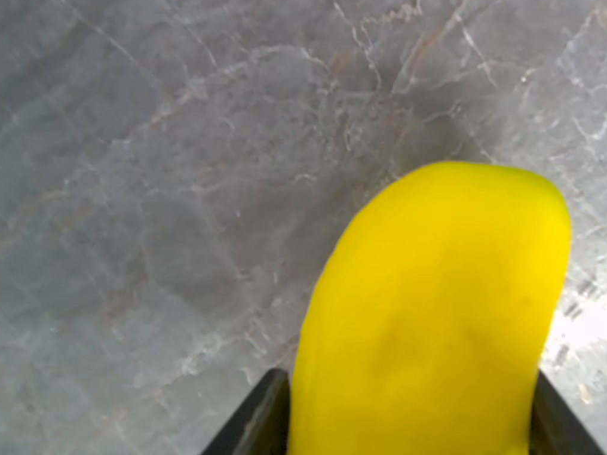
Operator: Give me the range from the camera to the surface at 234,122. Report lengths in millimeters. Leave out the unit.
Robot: 111
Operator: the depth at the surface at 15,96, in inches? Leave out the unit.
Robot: 4.9
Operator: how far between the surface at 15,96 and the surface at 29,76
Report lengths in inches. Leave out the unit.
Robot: 0.3
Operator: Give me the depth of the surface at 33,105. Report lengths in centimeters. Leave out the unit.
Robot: 12.4
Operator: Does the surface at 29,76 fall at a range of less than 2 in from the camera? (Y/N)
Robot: N
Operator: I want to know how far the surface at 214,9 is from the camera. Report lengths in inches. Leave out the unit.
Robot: 4.1
